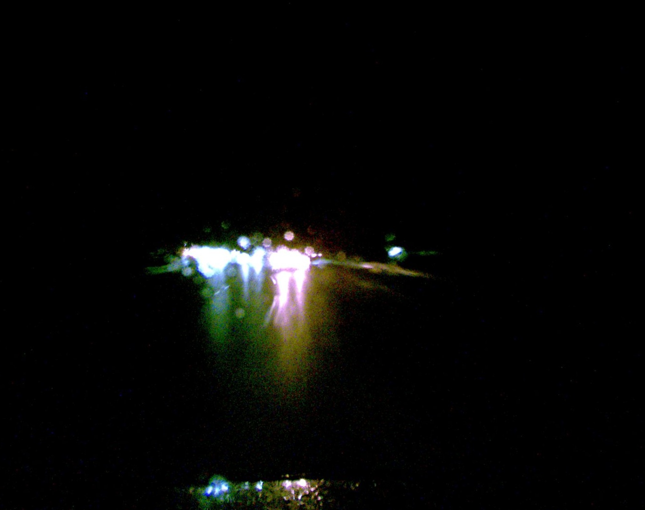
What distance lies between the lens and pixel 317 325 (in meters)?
9.55

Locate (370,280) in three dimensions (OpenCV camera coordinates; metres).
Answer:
(2.17, 1.14, 20.02)

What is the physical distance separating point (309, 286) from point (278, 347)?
1156cm

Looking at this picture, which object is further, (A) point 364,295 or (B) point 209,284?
(B) point 209,284

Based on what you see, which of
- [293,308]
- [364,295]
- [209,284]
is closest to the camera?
[293,308]

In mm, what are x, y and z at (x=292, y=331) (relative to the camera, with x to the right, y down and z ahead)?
(-626, 1574, 9069)

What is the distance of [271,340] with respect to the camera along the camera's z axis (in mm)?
8229

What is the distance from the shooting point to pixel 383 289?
53.3 feet

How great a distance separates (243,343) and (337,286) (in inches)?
407

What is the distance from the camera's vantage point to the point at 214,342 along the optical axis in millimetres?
8333

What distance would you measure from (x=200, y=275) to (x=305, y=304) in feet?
63.9

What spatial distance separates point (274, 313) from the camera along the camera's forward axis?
11593 mm

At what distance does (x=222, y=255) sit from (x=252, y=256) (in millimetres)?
15819

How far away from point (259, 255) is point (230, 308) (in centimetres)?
4235

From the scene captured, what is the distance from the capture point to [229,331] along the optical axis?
9.20 metres

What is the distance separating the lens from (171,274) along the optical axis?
29787 mm

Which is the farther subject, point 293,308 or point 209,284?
point 209,284

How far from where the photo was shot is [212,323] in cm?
1046

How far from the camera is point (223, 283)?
900 inches

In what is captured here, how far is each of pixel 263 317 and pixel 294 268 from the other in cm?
2300

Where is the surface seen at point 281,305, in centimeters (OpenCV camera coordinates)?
(-123, 151, 1313)

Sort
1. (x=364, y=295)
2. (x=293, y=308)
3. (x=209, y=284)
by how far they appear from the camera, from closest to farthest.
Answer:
(x=293, y=308), (x=364, y=295), (x=209, y=284)
